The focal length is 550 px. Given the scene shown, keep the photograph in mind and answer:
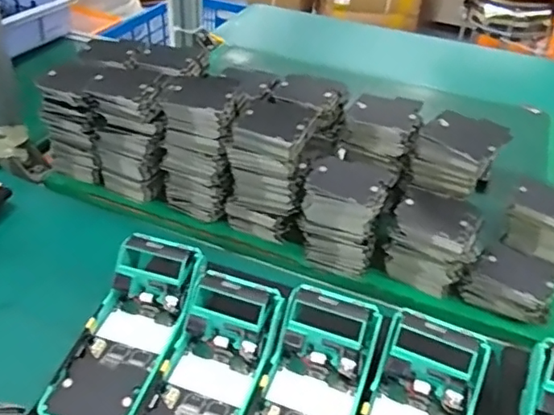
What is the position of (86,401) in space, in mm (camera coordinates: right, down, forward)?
(-148, 150, 443)

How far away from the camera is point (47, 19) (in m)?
1.007

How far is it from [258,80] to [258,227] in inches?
6.51

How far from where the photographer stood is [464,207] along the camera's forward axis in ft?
1.751

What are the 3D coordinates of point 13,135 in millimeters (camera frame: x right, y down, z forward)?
(-316, -87, 657)

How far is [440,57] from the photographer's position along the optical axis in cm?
151.4

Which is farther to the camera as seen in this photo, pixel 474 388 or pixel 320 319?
pixel 320 319

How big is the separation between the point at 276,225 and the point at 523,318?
0.813 ft

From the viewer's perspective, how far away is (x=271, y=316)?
0.470 metres

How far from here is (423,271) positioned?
543 mm

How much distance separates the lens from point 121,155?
0.601 metres

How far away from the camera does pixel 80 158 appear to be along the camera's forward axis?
63.5 centimetres

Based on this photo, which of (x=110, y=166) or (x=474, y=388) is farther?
(x=110, y=166)

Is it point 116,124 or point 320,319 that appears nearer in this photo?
point 320,319

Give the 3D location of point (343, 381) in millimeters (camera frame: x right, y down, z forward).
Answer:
(55, 144, 477)

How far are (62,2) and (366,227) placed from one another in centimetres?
80.5

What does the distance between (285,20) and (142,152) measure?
0.904 metres

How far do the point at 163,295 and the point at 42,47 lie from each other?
73.7cm

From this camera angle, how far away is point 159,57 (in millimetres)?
620

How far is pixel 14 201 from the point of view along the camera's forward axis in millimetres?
639

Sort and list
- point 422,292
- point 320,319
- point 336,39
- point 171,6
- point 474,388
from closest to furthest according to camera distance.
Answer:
point 474,388 < point 320,319 < point 422,292 < point 171,6 < point 336,39

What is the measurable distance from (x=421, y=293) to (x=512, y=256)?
0.307 ft

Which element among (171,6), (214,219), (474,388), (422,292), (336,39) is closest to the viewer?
(474,388)
